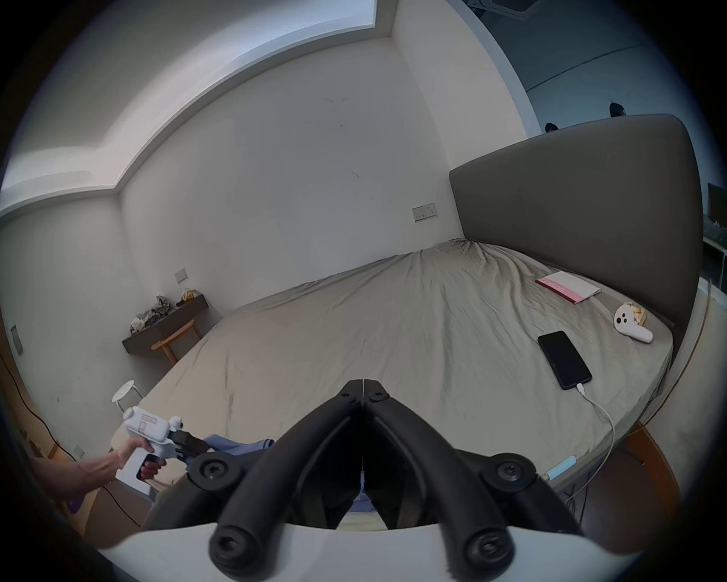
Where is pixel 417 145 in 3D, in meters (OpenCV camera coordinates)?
(0.377, -1.032, 1.264)

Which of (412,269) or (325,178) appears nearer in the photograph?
(412,269)

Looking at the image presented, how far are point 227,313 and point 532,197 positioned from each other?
2.243 metres

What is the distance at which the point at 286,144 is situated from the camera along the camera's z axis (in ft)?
4.101

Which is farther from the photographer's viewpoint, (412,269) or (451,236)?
(451,236)

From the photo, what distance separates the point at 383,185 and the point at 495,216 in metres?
0.778

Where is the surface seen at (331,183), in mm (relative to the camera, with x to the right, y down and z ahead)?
(-220, -748, 1362)

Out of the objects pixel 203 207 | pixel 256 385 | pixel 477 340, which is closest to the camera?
pixel 477 340

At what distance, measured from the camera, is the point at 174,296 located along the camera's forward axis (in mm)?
1629

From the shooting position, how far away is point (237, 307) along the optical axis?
1.668 meters

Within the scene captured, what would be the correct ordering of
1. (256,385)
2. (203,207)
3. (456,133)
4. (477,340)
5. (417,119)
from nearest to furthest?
(477,340) < (256,385) < (456,133) < (417,119) < (203,207)

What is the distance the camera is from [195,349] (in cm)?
104.7

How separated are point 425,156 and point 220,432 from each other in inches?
70.48

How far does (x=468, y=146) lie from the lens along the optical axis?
0.984 meters

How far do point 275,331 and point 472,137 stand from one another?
4.789 ft

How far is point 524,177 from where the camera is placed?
0.610 meters

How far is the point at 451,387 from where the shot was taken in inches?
15.17

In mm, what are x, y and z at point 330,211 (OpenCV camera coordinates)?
(-230, -556, 1428)

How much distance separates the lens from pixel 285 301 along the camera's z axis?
135.5 cm

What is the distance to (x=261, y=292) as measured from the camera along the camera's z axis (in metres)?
1.621

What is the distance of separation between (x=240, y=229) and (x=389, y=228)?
3.751ft

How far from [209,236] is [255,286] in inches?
23.60

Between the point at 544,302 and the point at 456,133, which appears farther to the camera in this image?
the point at 456,133
